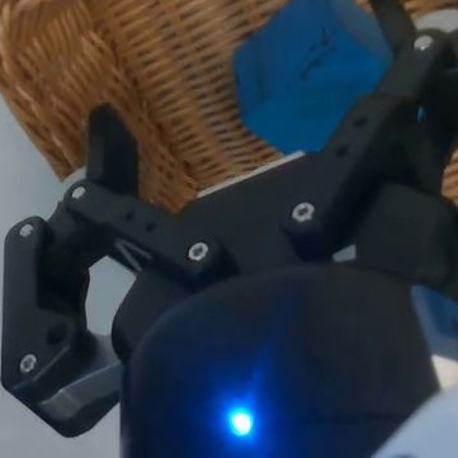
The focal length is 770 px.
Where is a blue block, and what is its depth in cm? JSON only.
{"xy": [320, 55], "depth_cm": 26.8}
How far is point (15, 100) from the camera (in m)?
0.29
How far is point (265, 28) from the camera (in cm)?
31.2
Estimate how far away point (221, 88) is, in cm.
33.9
